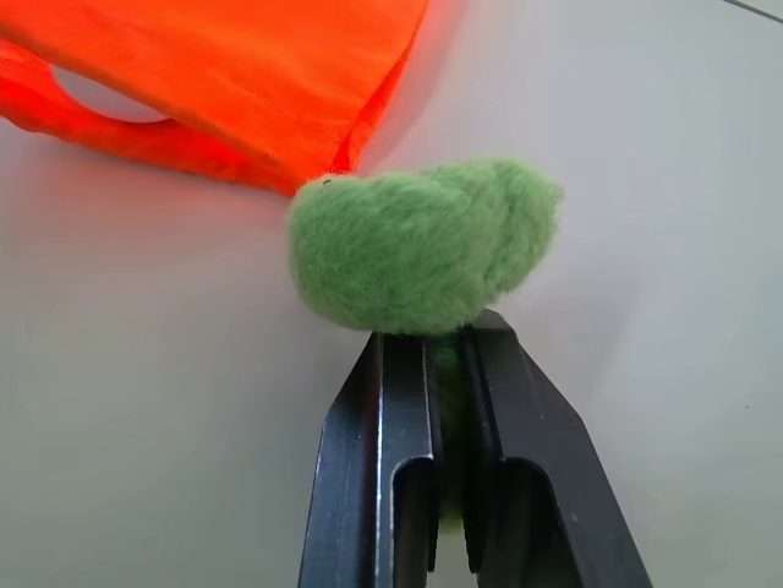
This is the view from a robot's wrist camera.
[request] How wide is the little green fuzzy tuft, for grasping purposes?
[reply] I'd say 0.024 metres.
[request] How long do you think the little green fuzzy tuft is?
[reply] Best guess, 0.042 metres.
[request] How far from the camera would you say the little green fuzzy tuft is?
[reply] I'd estimate 0.067 metres.
